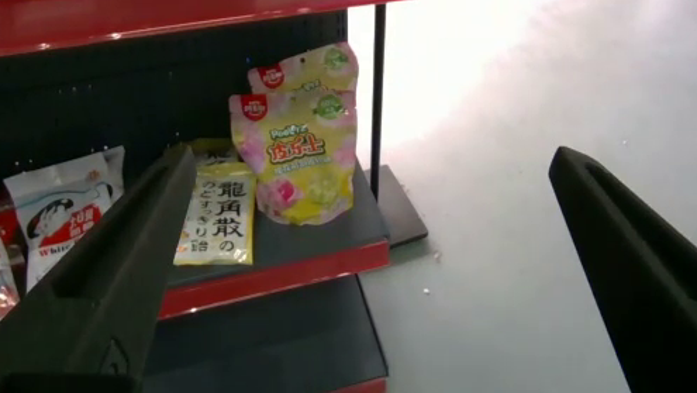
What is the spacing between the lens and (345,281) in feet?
3.715

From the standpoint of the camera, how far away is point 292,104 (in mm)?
633

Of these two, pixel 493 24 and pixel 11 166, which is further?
pixel 493 24

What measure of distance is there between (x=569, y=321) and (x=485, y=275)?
231 mm

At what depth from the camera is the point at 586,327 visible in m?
1.204

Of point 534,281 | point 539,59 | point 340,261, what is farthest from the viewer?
point 539,59

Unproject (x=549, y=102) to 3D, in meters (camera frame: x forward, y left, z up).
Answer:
(1.771, -0.766, 0.359)

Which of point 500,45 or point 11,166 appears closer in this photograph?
point 11,166

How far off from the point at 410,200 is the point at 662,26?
168.1 centimetres

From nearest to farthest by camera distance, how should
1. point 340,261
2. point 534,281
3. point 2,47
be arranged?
1. point 2,47
2. point 340,261
3. point 534,281

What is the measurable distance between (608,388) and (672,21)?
6.156ft

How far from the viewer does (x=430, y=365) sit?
112.6 centimetres

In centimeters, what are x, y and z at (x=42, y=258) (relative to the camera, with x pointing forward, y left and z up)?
(64.5, 43.1, -8.8)

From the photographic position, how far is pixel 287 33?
2.481 feet

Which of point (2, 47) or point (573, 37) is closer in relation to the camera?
point (2, 47)

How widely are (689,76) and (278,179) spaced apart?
2005mm

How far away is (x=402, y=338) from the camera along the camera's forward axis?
1162 mm

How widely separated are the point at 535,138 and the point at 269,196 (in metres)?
1.241

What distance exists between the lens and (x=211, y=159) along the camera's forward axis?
0.788 metres

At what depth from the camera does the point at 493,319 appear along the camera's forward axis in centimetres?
120.7

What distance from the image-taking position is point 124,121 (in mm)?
783

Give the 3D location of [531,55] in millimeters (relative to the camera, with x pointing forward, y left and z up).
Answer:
(1944, -769, 591)

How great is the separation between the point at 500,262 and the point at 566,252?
0.653 ft
